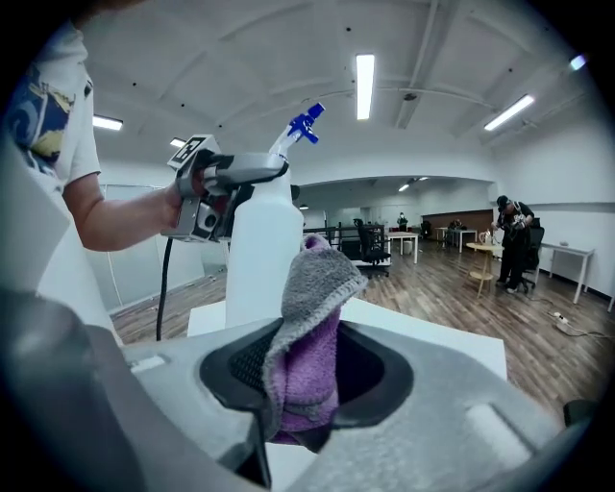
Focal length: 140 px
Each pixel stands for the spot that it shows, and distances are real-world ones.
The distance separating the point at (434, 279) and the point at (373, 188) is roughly 3.98 m.
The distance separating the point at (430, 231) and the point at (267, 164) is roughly 7.64 m.
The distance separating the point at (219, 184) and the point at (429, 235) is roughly 7.61 m.
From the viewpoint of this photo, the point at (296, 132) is 0.16 m away.
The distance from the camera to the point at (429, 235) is 5.46 m.
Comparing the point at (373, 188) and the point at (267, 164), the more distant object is the point at (373, 188).
